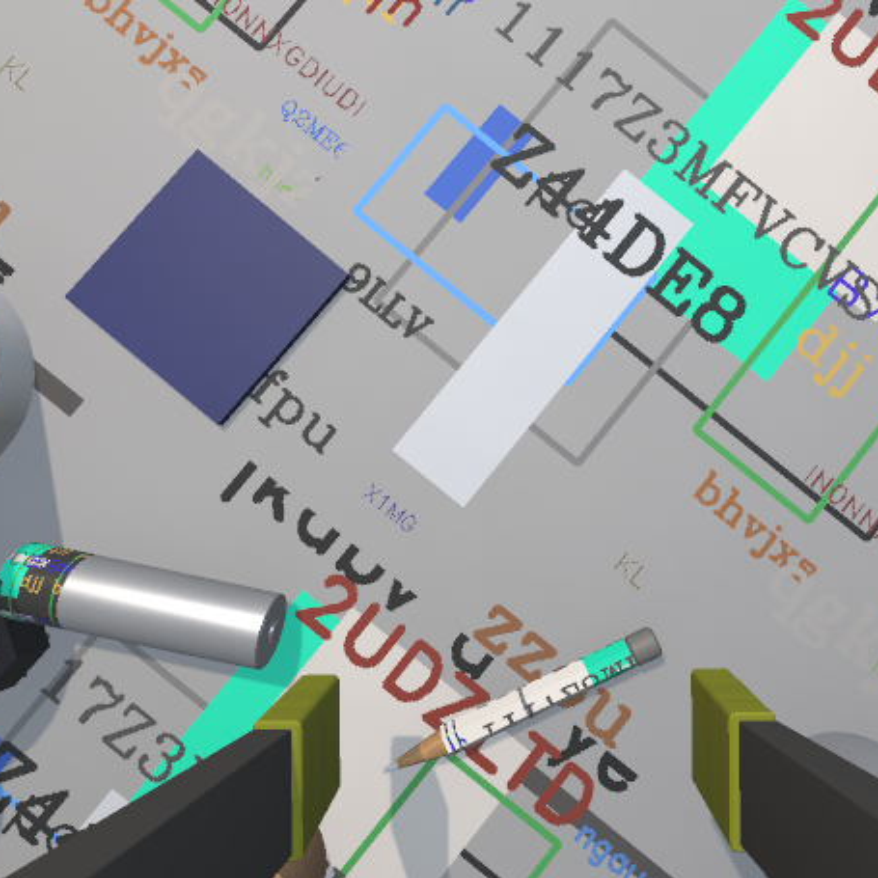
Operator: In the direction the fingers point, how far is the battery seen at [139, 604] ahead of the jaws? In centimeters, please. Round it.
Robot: 3 centimeters
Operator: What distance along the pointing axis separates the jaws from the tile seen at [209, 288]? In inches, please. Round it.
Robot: 2 inches
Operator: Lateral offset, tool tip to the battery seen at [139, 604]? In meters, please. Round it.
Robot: 0.10 meters to the left
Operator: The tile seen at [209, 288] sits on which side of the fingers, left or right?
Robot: left
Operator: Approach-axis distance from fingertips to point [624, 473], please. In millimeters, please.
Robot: 51 millimeters
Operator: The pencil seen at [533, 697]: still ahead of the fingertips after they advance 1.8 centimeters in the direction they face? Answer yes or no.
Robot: yes
